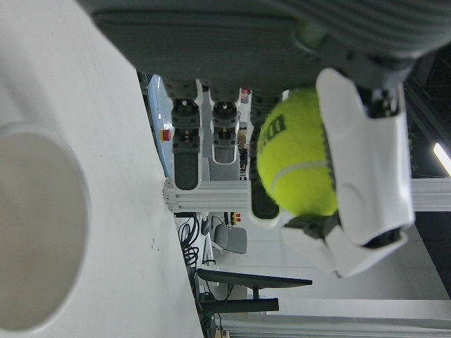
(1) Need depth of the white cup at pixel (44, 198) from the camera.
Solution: Roughly 0.190 m.
